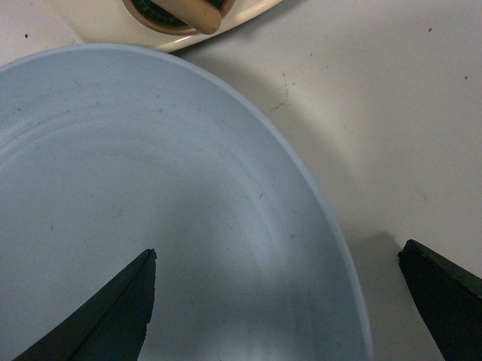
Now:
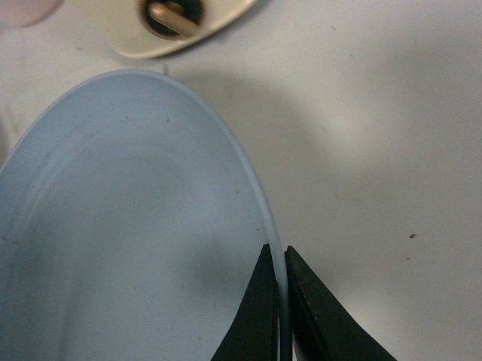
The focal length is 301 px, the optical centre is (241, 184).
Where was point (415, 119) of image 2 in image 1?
out of view
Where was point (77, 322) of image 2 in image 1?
out of view
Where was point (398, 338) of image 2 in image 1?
out of view
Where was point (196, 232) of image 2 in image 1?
out of view
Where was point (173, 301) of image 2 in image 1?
out of view
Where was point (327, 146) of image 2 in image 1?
[404, 207]
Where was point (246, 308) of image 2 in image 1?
on the gripper
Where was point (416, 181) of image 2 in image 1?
out of view
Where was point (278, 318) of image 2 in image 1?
on the gripper
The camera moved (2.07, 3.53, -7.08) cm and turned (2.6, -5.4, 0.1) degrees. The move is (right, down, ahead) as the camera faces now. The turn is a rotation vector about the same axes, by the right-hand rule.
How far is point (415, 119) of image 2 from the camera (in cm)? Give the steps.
Same point in image 1: out of view, so can't triangulate
Depth ≈ 16.3 cm
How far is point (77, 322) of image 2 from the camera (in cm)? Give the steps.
Same point in image 1: out of view, so can't triangulate
Depth ≈ 16.1 cm
